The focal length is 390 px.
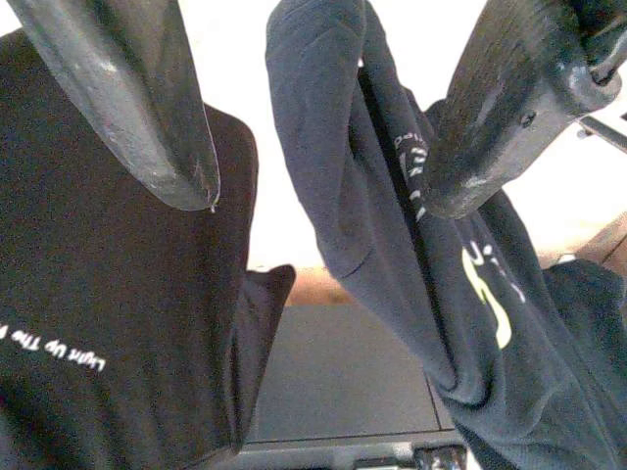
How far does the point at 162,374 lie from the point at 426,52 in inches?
29.89

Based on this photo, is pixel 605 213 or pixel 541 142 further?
pixel 605 213

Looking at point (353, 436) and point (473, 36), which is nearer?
point (473, 36)

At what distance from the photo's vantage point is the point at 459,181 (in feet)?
0.272

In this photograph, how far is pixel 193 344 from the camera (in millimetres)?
368

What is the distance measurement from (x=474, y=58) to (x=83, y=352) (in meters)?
0.342

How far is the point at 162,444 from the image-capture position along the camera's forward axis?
316mm

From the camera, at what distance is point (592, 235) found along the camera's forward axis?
122.7 centimetres

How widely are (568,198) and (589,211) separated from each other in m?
0.106

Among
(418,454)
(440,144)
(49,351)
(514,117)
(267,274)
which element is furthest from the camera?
(418,454)

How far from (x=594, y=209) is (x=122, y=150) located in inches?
54.12

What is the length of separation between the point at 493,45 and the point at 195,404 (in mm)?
356

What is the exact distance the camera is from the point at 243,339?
0.415m

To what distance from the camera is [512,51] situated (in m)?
0.062

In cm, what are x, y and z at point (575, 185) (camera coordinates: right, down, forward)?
(72.4, -15.2, 106.3)

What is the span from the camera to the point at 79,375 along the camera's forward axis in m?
0.300

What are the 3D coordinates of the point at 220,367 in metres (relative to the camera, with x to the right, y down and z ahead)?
(-0.089, 0.122, 0.373)

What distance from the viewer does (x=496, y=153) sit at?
6.9cm

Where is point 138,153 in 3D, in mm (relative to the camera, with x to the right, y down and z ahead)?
(-31, -16, 69)

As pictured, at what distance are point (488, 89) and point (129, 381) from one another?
1.122ft

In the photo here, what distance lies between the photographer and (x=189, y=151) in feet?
0.252

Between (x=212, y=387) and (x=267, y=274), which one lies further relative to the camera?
(x=267, y=274)

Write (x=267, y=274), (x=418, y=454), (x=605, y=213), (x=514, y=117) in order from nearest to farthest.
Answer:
(x=514, y=117) → (x=267, y=274) → (x=418, y=454) → (x=605, y=213)
